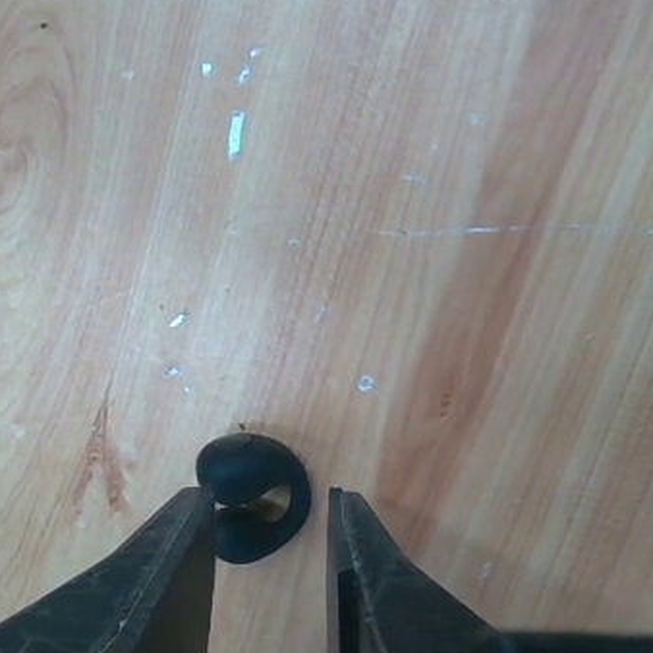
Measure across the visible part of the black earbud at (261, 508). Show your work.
Actual size ~ 2.6 cm
Edges: (239, 432), (274, 551)
Size in the image = sqrt((274 - 239)**2 + (551 - 432)**2) = 124 px
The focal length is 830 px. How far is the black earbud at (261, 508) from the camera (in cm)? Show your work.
Depth = focal length * actual size / size in the image = 830 * 2.6 / 124 = 17.4 cm
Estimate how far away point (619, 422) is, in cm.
15.5
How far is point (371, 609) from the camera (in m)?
0.090
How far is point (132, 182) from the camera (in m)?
0.165
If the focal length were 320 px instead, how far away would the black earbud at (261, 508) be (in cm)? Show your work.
Depth = focal length * actual size / size in the image = 320 * 2.6 / 124 = 6.7 cm
